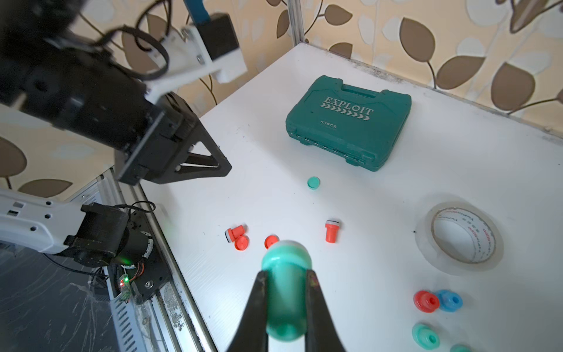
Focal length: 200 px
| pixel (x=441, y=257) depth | 11.8 inches |
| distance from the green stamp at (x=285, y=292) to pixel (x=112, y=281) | 19.8 inches |
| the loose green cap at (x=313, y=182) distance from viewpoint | 17.1 inches |
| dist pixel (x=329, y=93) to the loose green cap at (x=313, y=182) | 8.6 inches |
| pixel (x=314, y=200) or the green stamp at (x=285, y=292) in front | the green stamp at (x=285, y=292) |
